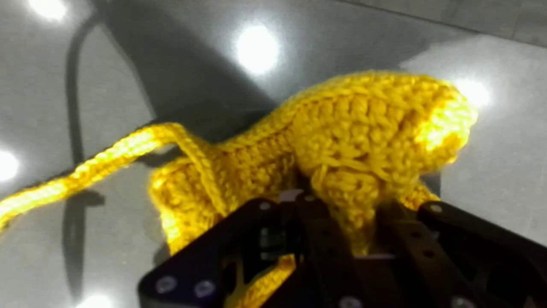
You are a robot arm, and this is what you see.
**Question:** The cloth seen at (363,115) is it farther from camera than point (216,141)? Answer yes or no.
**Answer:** No

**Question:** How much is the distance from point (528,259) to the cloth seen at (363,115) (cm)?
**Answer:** Around 7.1 centimeters

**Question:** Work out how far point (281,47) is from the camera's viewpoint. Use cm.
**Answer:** Around 17.5 centimeters

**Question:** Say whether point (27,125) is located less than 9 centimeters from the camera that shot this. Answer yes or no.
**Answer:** No

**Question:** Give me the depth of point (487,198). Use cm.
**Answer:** Around 18.1 centimeters

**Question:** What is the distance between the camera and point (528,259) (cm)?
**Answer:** Around 9.4 centimeters

